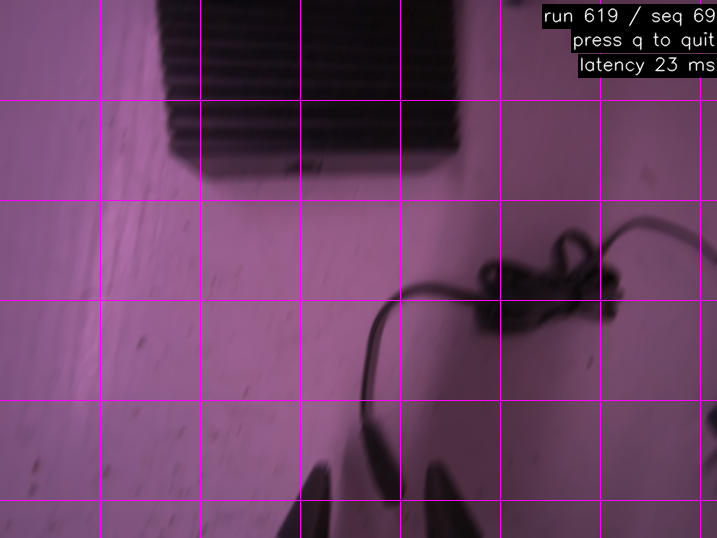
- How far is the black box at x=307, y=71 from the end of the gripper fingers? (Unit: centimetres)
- About 9.6 centimetres.
